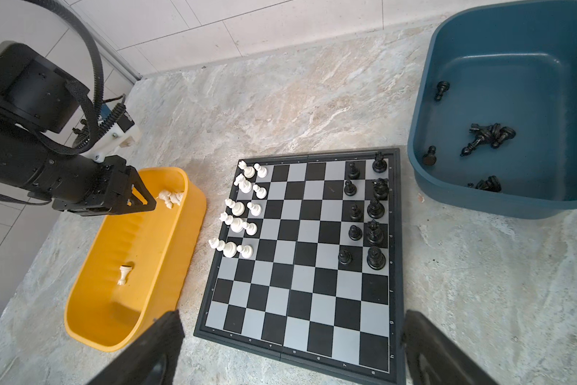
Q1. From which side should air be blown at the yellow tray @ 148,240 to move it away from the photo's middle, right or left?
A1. Right

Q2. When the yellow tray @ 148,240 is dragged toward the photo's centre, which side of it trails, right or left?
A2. Left

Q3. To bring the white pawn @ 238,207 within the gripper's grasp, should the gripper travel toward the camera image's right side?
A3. No

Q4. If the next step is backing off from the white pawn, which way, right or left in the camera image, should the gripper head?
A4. Right

